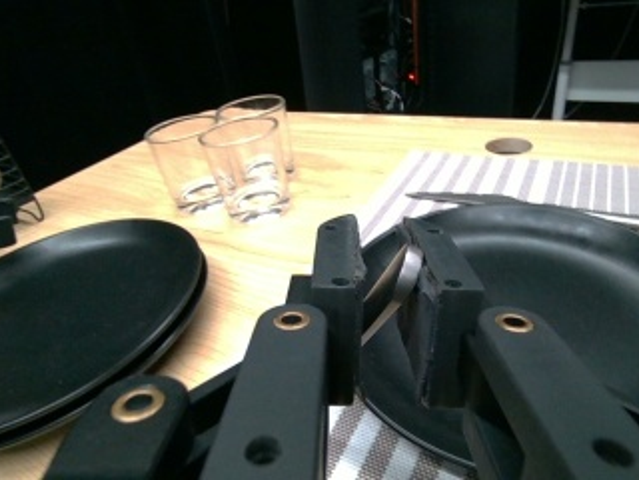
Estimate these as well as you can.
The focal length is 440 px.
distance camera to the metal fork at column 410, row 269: 0.093 m
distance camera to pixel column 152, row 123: 1.477 m
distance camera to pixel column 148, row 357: 0.254 m
